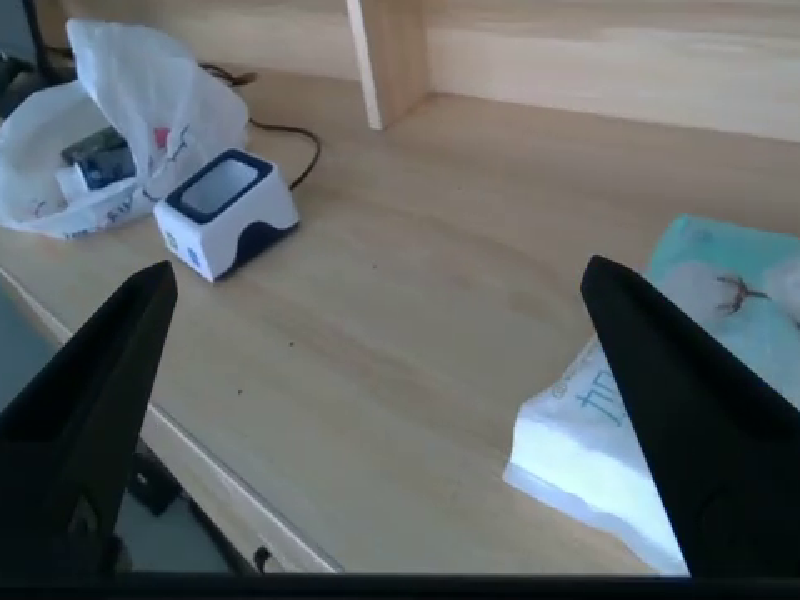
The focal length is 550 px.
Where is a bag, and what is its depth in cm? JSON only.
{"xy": [142, 90], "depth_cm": 56.2}
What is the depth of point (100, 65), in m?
0.550
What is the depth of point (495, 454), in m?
0.306
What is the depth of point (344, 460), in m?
0.324
